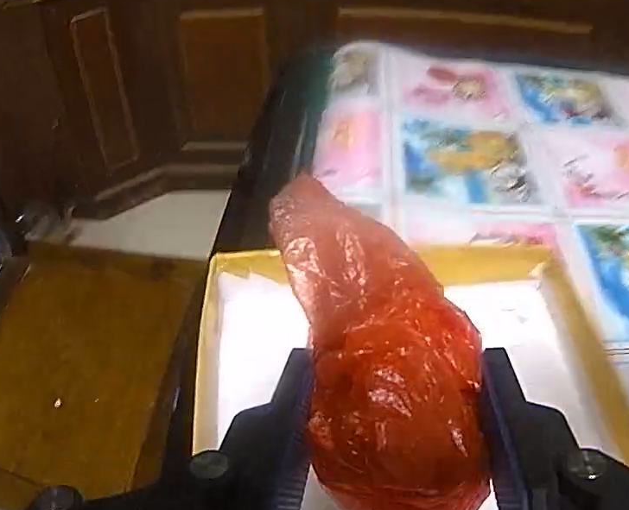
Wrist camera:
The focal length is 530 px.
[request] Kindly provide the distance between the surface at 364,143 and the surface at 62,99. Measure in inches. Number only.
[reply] 45
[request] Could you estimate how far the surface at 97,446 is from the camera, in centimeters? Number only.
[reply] 58
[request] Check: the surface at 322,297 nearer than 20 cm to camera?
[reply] yes
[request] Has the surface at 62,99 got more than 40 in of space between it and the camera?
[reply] yes
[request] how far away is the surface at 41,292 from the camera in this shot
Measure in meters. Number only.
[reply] 0.74
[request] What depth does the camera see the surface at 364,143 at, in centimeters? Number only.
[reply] 49
